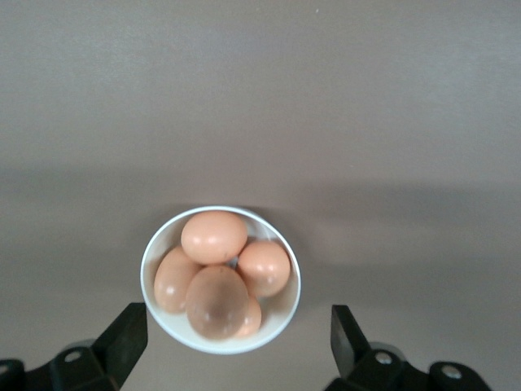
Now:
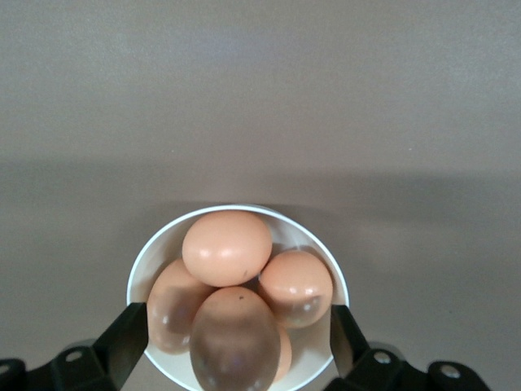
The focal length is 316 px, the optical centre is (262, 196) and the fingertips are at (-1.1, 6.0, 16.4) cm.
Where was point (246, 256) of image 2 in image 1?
[227, 243]
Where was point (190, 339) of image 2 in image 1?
[186, 302]
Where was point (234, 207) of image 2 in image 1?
[220, 208]
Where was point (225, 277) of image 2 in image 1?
[211, 258]
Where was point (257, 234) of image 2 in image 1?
[236, 228]
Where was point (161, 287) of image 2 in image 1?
[165, 265]
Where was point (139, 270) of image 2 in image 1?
[150, 253]
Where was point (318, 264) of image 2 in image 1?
[281, 251]
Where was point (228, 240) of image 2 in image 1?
[214, 232]
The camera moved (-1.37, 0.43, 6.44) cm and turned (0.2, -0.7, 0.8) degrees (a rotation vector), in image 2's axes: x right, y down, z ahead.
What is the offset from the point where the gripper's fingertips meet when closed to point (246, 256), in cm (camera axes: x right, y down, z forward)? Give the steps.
Match in image 1: (227, 243)
Lens distortion: small, but the parallax is too slight for a reliable depth
Depth by eye ≈ 15.8 cm
Right of the camera = (x − centre x) × depth ÷ focal length = (246 − 262) × 15.8 ÷ 316 = -0.8 cm
Down from the camera = (y − centre y) × depth ÷ focal length = (256 − 196) × 15.8 ÷ 316 = 3.0 cm
From the fingertips = (right, down, depth) − fingertips = (-0.8, 3.0, 15.8) − (-1.1, 6.0, 16.4) = (0.3, -3.0, -0.6) cm
Between the fingers? no
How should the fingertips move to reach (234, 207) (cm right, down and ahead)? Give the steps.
Match in image 1: (220, 208)
Lens distortion: small, but the parallax is too slight for a reliable depth
Depth by eye ≈ 15.9 cm
Right of the camera = (x − centre x) × depth ÷ focal length = (234 − 262) × 15.9 ÷ 316 = -1.4 cm
Down from the camera = (y − centre y) × depth ÷ focal length = (207 − 196) × 15.9 ÷ 316 = 0.6 cm
From the fingertips = (right, down, depth) − fingertips = (-1.4, 0.6, 15.9) − (-1.1, 6.0, 16.4) = (-0.3, -5.4, -0.5) cm
Between the fingers? no
